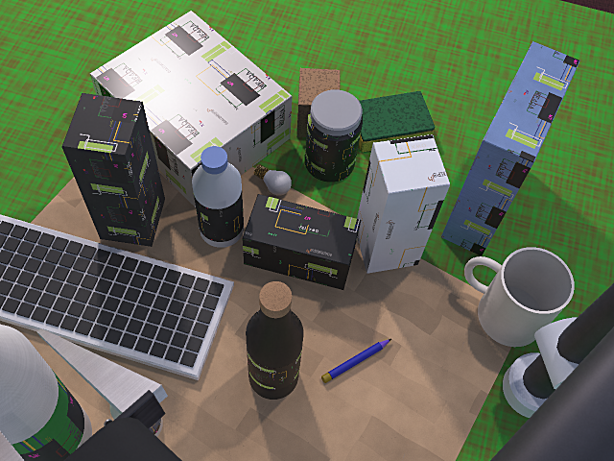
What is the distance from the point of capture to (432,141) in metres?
0.816

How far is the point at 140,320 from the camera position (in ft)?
2.920

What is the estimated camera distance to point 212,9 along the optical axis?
1166 millimetres

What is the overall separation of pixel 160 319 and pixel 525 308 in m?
0.427

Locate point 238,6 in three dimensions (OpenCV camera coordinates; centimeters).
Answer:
(-11.0, -35.8, 117.2)

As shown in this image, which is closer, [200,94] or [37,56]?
[200,94]

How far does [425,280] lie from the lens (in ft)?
3.117

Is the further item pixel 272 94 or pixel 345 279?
pixel 272 94

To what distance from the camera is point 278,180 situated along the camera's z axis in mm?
976

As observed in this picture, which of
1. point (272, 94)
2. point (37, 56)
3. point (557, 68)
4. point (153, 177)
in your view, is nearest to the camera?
point (557, 68)

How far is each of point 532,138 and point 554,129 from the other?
1.030 feet

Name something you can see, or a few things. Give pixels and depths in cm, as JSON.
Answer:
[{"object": "box", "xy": [115, 168], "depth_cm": 80.0}, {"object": "jar", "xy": [333, 135], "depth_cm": 92.6}, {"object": "bulb", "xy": [273, 180], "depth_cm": 97.7}, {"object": "pen", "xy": [354, 361], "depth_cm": 88.2}]

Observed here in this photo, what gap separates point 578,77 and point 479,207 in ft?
1.256

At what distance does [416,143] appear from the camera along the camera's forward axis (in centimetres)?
81.4

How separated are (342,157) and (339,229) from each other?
0.114m

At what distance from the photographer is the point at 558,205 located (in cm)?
101.7

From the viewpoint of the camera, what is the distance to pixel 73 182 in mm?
996

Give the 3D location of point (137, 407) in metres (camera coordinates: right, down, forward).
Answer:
(-0.097, 0.102, 0.423)
